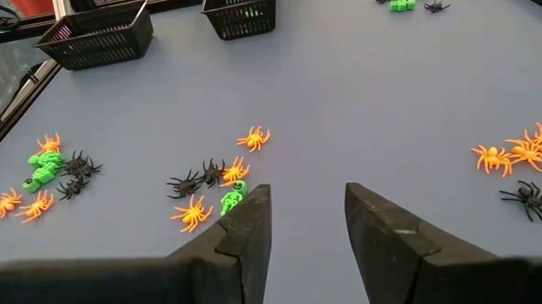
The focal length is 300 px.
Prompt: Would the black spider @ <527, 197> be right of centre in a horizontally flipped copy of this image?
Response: no

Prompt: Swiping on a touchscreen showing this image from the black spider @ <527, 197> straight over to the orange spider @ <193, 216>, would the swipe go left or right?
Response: left

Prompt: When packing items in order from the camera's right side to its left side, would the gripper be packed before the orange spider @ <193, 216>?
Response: yes

